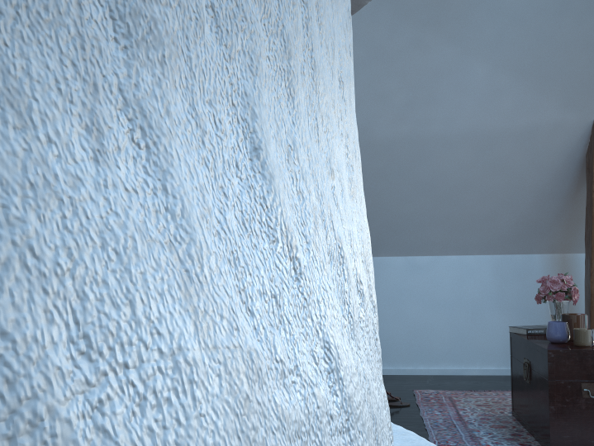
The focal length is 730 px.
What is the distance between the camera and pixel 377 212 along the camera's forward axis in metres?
5.69

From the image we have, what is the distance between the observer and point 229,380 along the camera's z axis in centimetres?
21

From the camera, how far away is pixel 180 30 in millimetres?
256

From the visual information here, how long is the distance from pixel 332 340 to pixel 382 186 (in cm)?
525

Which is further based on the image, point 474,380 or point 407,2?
point 474,380

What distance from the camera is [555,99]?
5.02 meters

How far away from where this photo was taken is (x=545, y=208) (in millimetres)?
5569

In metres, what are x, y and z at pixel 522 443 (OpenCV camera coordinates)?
(1.11, 1.09, 3.63)

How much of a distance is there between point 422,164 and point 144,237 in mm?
5306

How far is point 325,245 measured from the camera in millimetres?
367

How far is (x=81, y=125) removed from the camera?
0.19 m

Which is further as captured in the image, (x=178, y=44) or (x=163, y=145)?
(x=178, y=44)

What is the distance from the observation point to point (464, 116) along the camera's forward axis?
5134mm

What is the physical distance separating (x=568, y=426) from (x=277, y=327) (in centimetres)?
350

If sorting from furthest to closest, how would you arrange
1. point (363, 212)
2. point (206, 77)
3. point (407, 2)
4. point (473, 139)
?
point (473, 139) > point (407, 2) > point (363, 212) > point (206, 77)

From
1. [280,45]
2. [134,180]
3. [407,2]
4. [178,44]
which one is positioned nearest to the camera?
[134,180]

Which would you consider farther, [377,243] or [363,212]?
[377,243]

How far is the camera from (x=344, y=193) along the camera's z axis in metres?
0.46

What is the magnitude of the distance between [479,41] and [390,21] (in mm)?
597

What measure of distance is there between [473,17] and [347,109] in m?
4.49

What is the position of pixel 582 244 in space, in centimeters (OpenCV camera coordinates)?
(221, 17, 576)

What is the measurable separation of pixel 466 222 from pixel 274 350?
5.59m

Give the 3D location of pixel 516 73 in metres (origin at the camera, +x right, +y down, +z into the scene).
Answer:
(1.46, -0.99, 4.92)
